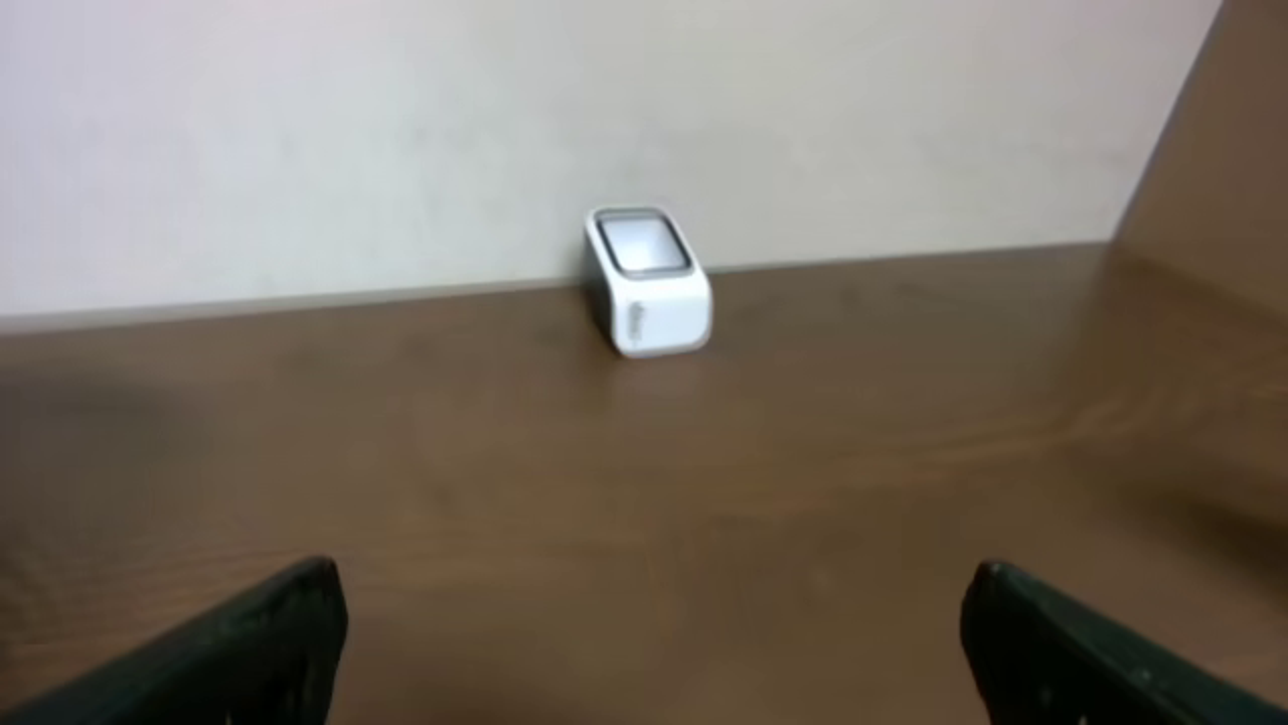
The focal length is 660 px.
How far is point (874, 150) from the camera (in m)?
0.730
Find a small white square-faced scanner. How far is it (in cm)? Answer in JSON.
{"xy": [647, 278], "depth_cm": 53.7}
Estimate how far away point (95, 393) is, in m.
0.439
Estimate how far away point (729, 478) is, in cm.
43.7
